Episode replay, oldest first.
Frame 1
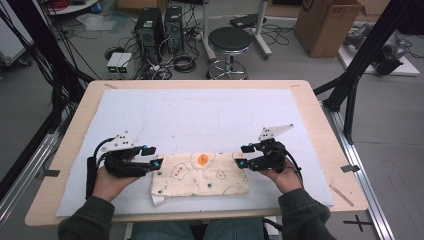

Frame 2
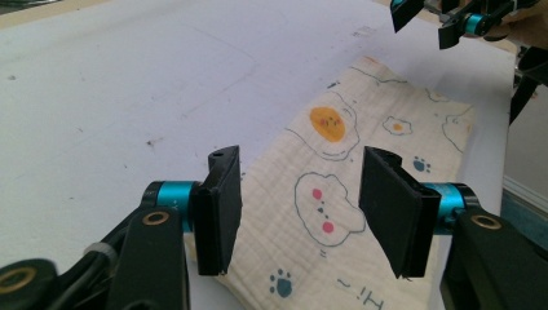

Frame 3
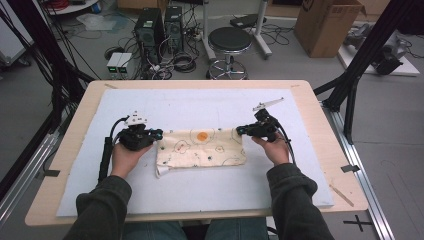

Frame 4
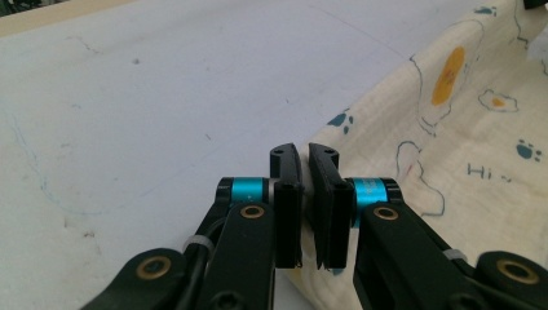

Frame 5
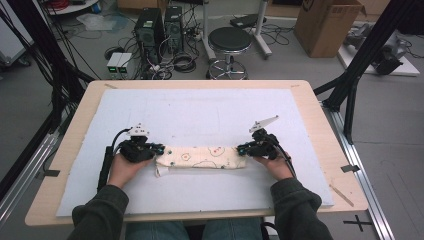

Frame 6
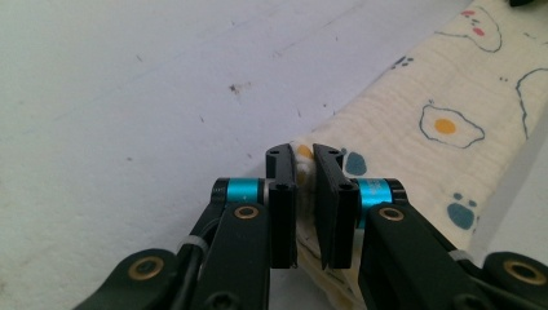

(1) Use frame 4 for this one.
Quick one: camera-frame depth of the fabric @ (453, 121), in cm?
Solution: Close to 20.3cm.
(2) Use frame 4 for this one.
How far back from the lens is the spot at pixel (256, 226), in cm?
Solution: Maybe 6.6cm.
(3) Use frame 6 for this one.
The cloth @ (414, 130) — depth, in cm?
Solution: It's 13.3cm away.
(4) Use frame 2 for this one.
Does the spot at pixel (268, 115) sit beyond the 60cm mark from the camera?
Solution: Nope.
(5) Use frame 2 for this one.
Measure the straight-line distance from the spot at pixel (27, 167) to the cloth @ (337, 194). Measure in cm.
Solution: Straight line: 22.5cm.
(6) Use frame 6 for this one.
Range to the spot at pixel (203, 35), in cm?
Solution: 17.9cm, roughly.
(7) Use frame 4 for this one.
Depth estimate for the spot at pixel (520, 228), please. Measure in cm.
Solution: Maybe 16.0cm.
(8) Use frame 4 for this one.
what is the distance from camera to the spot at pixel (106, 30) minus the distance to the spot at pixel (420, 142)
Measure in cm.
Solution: 6.8cm, approximately.
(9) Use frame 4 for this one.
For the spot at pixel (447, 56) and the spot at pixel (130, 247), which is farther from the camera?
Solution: That's the spot at pixel (447, 56).
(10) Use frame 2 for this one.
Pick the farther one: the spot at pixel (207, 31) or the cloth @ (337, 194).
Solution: The more distant is the spot at pixel (207, 31).
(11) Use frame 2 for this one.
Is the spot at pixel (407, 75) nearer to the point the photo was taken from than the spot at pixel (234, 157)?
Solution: Nope.
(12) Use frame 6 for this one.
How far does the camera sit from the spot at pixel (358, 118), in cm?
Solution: It's 13.5cm away.
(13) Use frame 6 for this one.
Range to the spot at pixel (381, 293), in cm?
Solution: Close to 6.6cm.
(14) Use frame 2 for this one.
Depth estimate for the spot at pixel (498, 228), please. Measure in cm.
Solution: About 6.5cm from the camera.
